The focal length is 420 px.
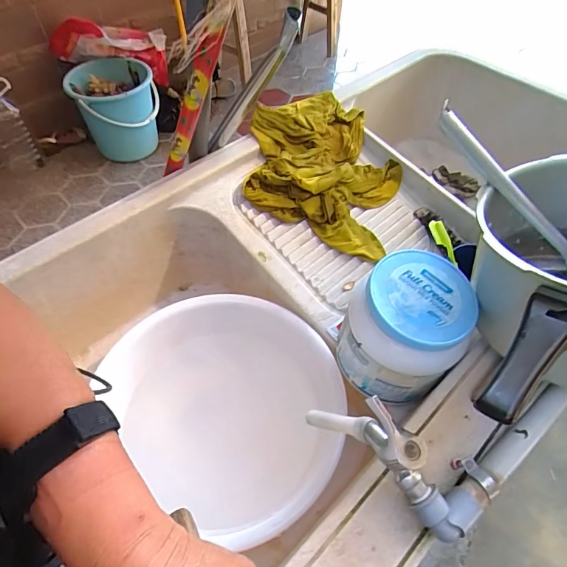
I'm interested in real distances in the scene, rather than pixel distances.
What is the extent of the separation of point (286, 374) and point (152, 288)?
275 mm

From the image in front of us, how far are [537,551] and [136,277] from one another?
1.28 m

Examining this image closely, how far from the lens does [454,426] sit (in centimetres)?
43.2

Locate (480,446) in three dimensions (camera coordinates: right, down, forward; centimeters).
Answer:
(19.9, 16.4, 42.0)

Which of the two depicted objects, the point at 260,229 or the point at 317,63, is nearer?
the point at 260,229

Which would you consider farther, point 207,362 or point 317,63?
point 317,63

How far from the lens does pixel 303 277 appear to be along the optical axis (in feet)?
2.10

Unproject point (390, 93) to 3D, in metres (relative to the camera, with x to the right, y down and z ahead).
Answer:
(0.223, -0.398, 0.873)

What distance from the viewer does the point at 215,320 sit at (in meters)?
0.66

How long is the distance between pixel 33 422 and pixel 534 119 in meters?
1.06

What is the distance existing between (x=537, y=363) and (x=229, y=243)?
1.555 feet

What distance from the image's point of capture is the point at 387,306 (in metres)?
0.44

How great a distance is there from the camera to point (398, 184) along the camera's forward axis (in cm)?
75.5

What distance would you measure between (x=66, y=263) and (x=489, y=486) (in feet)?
1.84

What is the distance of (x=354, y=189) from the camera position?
0.71 m

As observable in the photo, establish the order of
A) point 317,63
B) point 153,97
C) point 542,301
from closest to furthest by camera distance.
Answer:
point 542,301 → point 153,97 → point 317,63

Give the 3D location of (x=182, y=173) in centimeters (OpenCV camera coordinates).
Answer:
(-16.1, -17.6, 66.6)

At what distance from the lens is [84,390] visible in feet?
0.86

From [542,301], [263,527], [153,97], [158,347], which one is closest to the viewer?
[542,301]

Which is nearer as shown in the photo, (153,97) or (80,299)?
(80,299)

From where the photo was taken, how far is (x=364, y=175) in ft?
2.40

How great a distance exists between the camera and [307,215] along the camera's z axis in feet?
2.21

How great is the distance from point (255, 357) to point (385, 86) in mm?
609
